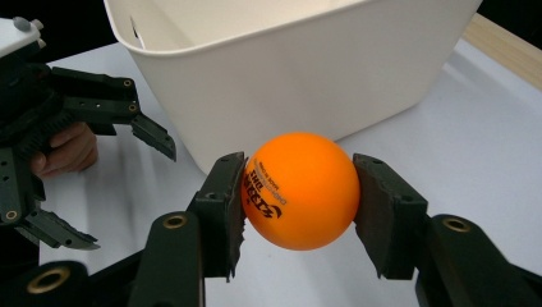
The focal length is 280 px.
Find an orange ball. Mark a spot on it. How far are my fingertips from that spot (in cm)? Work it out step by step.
Where the fingertips would meet: pixel (292, 169), depth: about 11.2 cm
Orange ball: pixel (299, 188), depth: about 6.6 cm
Forward = object depth - fingertip depth = 6.6 - 11.2 = -4.6 cm
Right of the fingertips: about -0.2 cm
Down from the fingertips: about 0.2 cm
Distance = sqrt(forward^2 + right^2 + down^2) = sqrt((-4.6)^2 + (-0.2)^2 + 0.2^2) = 4.6 cm
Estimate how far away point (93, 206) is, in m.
0.254
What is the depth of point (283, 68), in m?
0.159
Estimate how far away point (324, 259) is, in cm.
21.6
